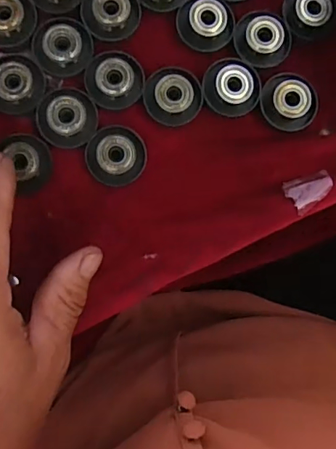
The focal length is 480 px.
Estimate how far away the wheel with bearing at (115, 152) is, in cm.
25.9
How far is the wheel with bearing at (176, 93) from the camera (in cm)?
26.5
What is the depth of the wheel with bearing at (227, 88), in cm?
26.6
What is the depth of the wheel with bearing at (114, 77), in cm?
26.2
